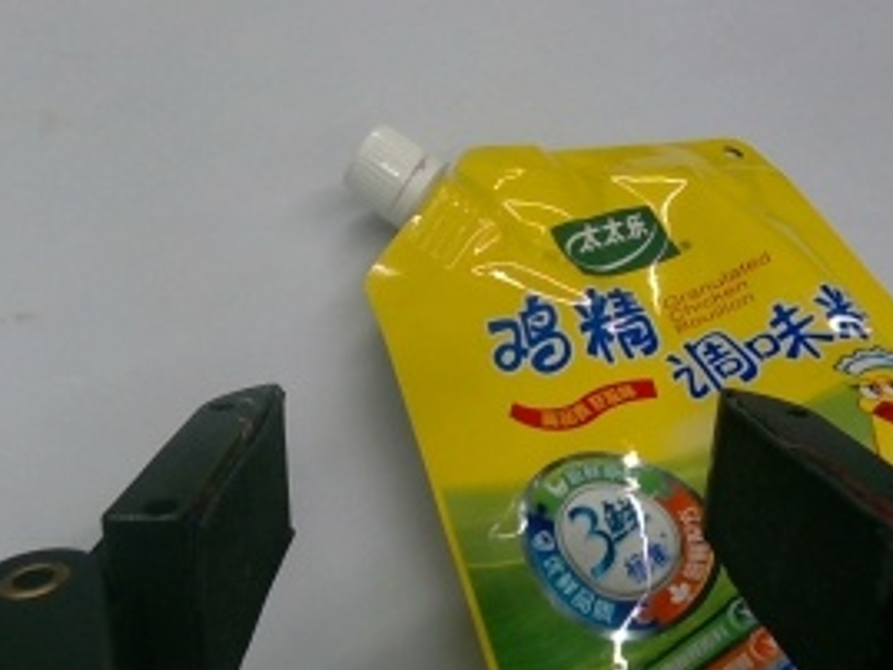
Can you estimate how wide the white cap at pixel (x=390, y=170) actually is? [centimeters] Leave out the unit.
2.2
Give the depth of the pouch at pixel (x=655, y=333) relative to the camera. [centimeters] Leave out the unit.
18.7
